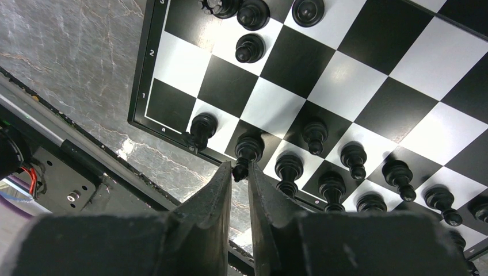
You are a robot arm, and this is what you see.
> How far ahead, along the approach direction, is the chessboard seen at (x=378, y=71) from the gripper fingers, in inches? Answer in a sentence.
In the pointing direction, the distance still to close between the jaws and the chessboard is 1.2 inches.
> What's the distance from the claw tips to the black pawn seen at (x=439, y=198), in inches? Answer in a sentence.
From the end effector fingertips to the black pawn seen at (x=439, y=198) it is 5.1 inches.
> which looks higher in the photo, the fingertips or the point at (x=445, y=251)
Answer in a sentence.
The fingertips are higher in the photo.
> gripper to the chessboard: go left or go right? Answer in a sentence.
Measured against the claw, the chessboard lies right.
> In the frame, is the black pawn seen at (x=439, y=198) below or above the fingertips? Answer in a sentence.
The black pawn seen at (x=439, y=198) appears below the fingertips in the frame.
